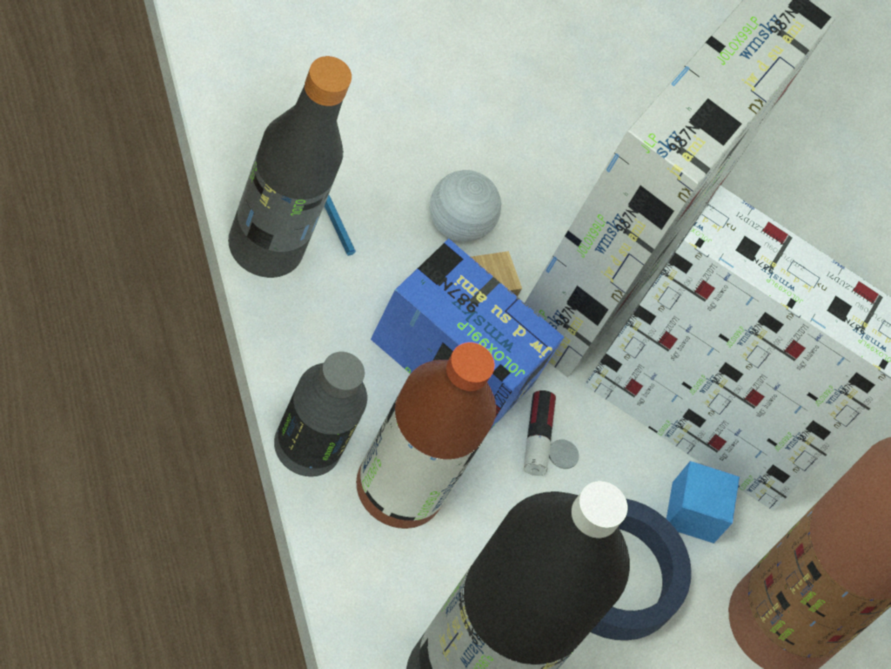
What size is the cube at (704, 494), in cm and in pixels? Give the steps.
True size ≈ 5.5 cm
Edge pixels: (691, 536), (713, 468)
Size in the image = √((713 − 691)² + (536 − 468)²) = 71 px
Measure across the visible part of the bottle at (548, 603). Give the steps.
True size ≈ 8.5 cm
Edge pixels: (479, 555), (589, 632)
Size in the image = √((589 − 479)² + (632 − 555)²) = 134 px
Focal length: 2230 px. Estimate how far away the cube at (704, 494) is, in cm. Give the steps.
Distance from the camera = focal length × true size / size in the image = 2230 × 5.5 / 71 = 172.7 cm
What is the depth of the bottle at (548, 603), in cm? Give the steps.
Distance from the camera = focal length × true size / size in the image = 2230 × 8.5 / 134 = 141.5 cm
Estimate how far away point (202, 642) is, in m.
2.396
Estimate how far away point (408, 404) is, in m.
1.527
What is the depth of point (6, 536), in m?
2.395
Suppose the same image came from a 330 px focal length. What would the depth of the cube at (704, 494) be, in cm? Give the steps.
Distance from the camera = focal length × true size / size in the image = 330 × 5.5 / 71 = 25.6 cm
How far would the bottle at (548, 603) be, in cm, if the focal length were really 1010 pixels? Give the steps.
Distance from the camera = focal length × true size / size in the image = 1010 × 8.5 / 134 = 64.1 cm
